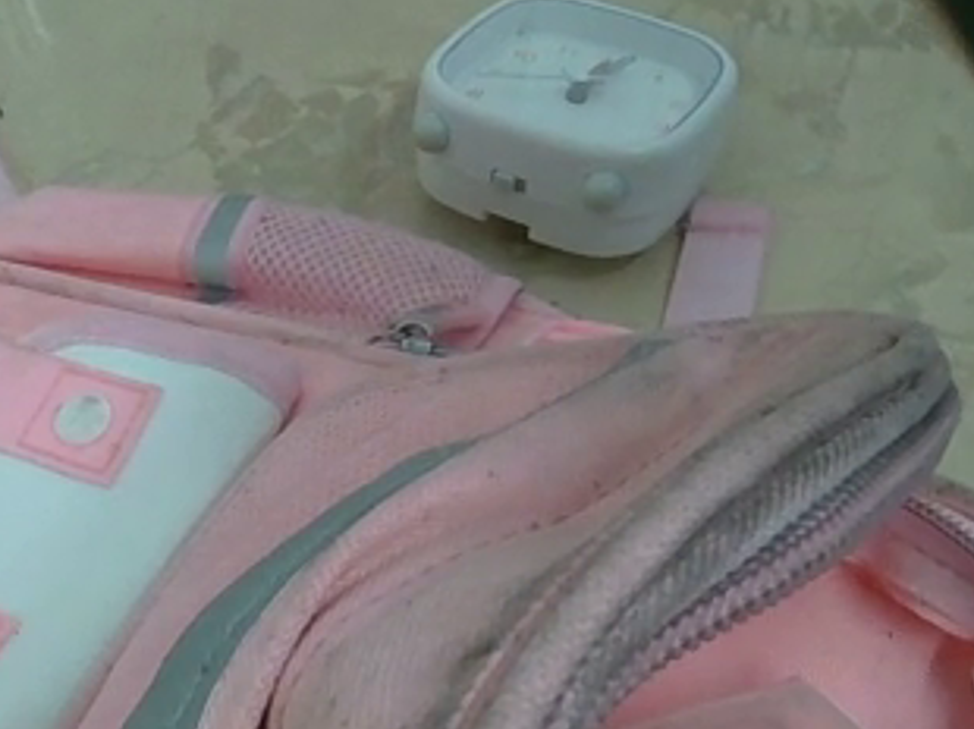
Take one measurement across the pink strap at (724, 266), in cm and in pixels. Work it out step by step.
Real size ≈ 2.6 cm
Opposite edges: (681, 258), (761, 274)
Size in the image = √((761 − 681)² + (274 − 258)²) = 82 px
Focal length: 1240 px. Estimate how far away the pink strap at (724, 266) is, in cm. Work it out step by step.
Depth = focal length × real size / size in the image = 1240 × 2.6 / 82 = 39.3 cm
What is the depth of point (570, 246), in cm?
38.7
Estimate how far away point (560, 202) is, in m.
0.375
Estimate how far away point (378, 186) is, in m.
0.428
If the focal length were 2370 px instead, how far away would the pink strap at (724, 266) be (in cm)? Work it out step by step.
Depth = focal length × real size / size in the image = 2370 × 2.6 / 82 = 75.1 cm
